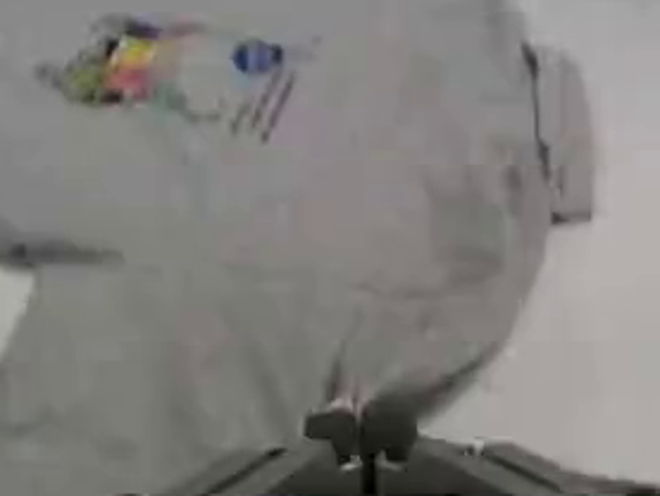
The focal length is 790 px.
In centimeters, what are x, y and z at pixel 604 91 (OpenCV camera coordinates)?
(18.2, -10.3, 52.3)

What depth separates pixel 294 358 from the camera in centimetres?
30.2

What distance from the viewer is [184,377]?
0.956 feet

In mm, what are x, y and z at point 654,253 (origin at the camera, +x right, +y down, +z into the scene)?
(153, 3, 370)

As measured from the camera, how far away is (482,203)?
38.8 cm

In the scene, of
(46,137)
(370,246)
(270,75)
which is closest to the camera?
(370,246)

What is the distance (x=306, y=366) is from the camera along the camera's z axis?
0.980ft

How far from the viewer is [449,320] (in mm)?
319

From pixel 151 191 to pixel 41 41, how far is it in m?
0.193

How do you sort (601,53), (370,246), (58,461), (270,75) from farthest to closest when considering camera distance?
(601,53), (270,75), (370,246), (58,461)

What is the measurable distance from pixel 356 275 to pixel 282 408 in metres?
0.079

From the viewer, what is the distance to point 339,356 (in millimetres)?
303

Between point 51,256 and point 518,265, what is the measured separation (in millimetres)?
203

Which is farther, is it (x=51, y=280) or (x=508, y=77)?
(x=508, y=77)

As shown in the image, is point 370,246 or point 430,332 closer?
point 430,332

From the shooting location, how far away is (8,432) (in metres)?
0.266

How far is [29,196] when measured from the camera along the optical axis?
0.366 m

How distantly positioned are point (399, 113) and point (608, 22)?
0.281 m

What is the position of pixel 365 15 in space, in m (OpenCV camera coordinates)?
(0.027, -0.172, 0.590)

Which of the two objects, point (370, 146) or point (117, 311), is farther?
point (370, 146)

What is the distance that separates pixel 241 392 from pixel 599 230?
19.9 centimetres

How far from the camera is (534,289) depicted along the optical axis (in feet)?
1.118

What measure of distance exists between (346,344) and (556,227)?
13.6 cm
